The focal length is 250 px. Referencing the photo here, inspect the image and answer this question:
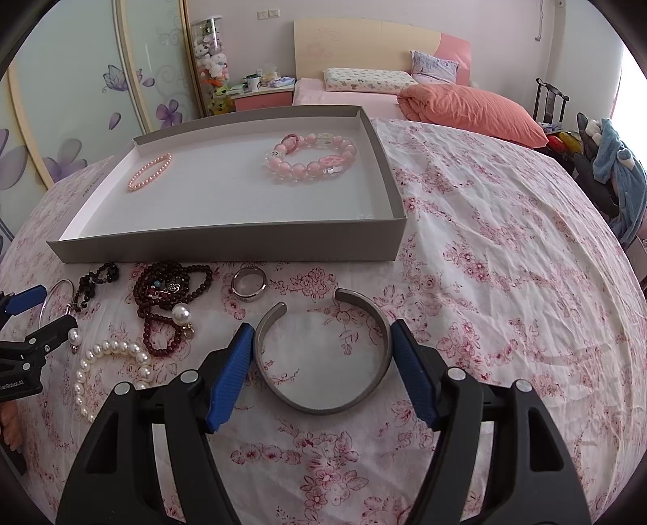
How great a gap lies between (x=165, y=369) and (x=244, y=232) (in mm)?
89

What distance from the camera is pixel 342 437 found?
3.59 inches

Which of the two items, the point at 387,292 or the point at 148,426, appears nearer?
the point at 148,426

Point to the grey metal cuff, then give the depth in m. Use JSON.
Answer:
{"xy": [323, 355], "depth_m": 0.116}

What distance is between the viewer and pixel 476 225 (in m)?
0.170

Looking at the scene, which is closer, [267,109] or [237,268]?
[237,268]

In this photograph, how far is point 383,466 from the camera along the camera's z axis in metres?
0.080

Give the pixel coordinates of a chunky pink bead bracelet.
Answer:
(311, 160)

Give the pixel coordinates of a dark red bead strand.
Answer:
(172, 291)

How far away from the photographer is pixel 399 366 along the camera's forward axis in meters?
0.100

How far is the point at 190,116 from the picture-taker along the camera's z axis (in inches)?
62.82

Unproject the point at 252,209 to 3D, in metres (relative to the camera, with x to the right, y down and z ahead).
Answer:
(-0.053, -0.040, 0.181)

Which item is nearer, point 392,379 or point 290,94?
point 392,379

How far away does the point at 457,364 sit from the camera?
10.7 centimetres

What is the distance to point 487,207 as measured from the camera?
184 mm

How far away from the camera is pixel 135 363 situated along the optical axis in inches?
4.24

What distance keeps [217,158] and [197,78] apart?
7.008 feet

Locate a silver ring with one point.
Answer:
(248, 285)

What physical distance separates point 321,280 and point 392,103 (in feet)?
4.831

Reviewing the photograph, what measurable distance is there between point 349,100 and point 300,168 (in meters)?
1.339

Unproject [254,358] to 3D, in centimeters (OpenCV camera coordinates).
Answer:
(-3.4, 4.7, 11.2)
